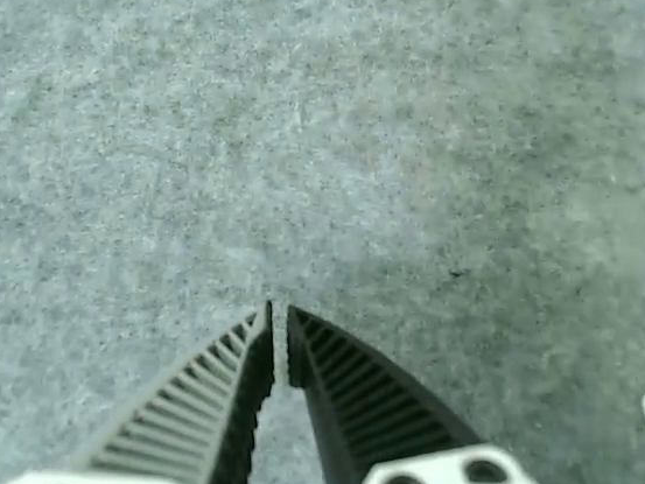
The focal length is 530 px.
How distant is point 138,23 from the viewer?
7.59 inches

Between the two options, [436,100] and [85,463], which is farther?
[436,100]

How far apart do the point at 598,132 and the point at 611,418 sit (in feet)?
0.298

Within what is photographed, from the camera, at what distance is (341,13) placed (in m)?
0.190

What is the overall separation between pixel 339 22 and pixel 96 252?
11.7 centimetres

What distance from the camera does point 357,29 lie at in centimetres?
18.8

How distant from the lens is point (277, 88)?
0.185 metres

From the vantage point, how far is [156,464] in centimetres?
7.8

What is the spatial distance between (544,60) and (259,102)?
0.100 meters

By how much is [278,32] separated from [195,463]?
0.155 m

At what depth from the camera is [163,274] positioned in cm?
17.3

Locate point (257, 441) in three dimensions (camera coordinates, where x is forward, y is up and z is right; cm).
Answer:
(16.0, -6.0, -2.0)

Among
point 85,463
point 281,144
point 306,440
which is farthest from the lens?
point 281,144

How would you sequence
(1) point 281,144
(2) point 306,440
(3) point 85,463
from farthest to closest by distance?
(1) point 281,144
(2) point 306,440
(3) point 85,463

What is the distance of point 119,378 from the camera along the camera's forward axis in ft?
0.546

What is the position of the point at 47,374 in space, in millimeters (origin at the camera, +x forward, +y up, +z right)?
(168, -42, -86)

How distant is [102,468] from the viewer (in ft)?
0.249

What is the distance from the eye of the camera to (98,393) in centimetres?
16.6

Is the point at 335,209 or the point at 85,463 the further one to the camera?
the point at 335,209

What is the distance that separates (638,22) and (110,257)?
19.9 cm

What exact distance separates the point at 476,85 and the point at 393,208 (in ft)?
0.173

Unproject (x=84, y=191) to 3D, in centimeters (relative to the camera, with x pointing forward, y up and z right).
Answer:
(18.0, 1.7, -8.1)

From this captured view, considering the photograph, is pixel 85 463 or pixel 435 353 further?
pixel 435 353
